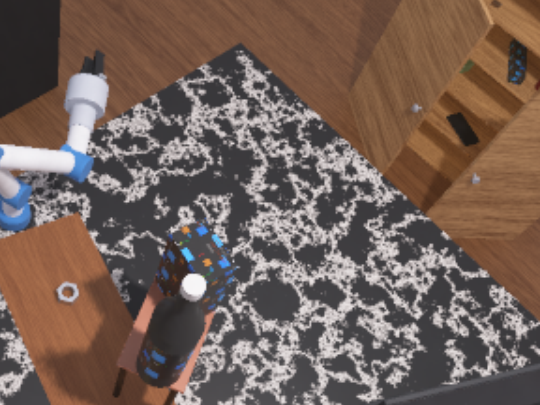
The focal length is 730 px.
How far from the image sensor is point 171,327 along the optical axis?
3.155 feet

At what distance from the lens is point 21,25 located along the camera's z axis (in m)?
2.360

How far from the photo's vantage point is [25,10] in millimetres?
2324

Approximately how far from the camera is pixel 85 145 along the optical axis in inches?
53.21

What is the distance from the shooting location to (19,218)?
1409 mm

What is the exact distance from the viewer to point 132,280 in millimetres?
1444

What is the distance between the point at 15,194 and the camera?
4.381 ft
